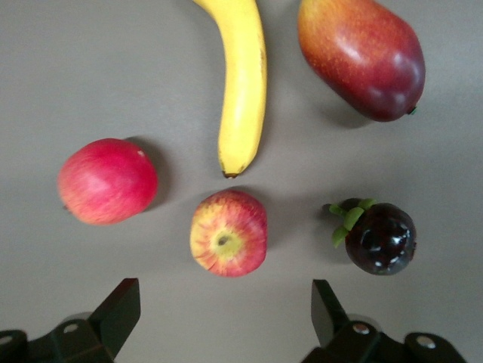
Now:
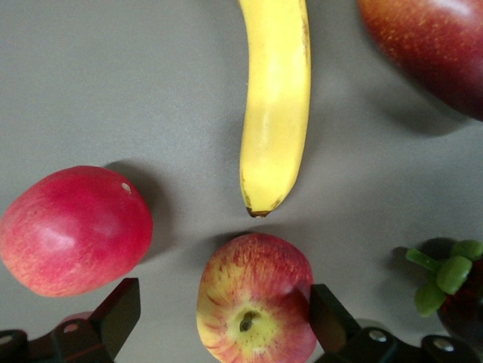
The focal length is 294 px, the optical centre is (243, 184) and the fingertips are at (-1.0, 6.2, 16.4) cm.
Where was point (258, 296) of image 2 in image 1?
[230, 223]
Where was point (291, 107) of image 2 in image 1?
[252, 105]
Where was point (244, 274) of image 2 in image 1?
[222, 210]
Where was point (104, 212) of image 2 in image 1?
[127, 168]
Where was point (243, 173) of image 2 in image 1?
[220, 147]
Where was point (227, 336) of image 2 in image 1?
[209, 249]
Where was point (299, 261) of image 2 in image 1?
[258, 205]
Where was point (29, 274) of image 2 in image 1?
[80, 205]
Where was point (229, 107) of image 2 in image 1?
[213, 102]
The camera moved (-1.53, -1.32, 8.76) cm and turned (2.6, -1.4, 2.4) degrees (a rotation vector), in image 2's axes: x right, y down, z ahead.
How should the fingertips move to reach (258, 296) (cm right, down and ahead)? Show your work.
Same point in image 1: (230, 223)
Lens distortion: small
With the camera's turn undone = (230, 223) rotated by (-2.6, 1.4, -2.4) degrees = (239, 237)
Parallax in y = 237 − 296 = -59 px
Pixels from centre = 237 − 184 = 53 px
Depth = (focal length × move down − pixels from centre × move ahead) ÷ parallax = (294 × (-1.32) − 53 × 8.76) ÷ (-59) = (-388.08 − 464.28) ÷ (-59) = -852.36 ÷ (-59) = 14.4 cm
Right of the camera = (x − centre x) × depth ÷ focal length = (258 − 243) × 14.4 ÷ 294 = 0.7 cm
Down from the camera = (y − centre y) × depth ÷ focal length = (296 − 184) × 14.4 ÷ 294 = 5.5 cm
From the fingertips = (right, down, depth) − fingertips = (0.7, 5.5, 14.4) − (-1.0, 6.2, 16.4) = (1.7, -0.7, -2.0) cm
Is that point where the fingertips would close? yes
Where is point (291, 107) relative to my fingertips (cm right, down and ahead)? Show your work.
Same point in image 1: (252, 105)
Lens distortion: small
With the camera's turn undone = (252, 105) rotated by (-2.6, 1.4, -2.4) degrees = (256, 119)
Parallax in x = 256 − 291 = -35 px
Pixels from centre = 256 − 243 = 13 px
Depth = (focal length × move right − pixels from centre × move ahead) ÷ parallax = (294 × (-1.53) − 13 × 8.76) ÷ (-35) = (-449.82 − 113.88) ÷ (-35) = -563.7 ÷ (-35) = 16.1 cm
Right of the camera = (x − centre x) × depth ÷ focal length = (291 − 243) × 16.1 ÷ 294 = 2.6 cm
Down from the camera = (y − centre y) × depth ÷ focal length = (107 − 184) × 16.1 ÷ 294 = -4.2 cm
From the fingertips = (right, down, depth) − fingertips = (2.6, -4.2, 16.1) − (-1.0, 6.2, 16.4) = (3.6, -10.4, -0.3) cm
Is that point where the fingertips would close? no
